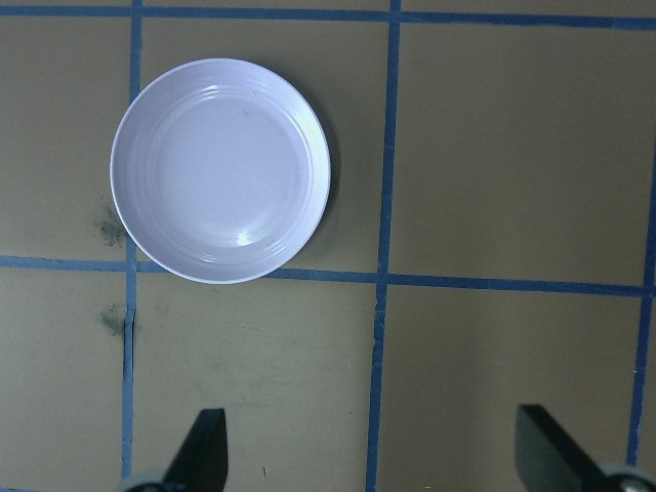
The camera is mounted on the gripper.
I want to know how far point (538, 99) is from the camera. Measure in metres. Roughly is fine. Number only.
0.42
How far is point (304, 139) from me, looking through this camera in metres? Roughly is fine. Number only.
0.43
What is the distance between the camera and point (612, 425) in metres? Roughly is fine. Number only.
0.43
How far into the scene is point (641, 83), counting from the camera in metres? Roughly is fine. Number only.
0.42
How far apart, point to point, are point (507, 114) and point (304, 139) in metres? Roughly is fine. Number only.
0.18
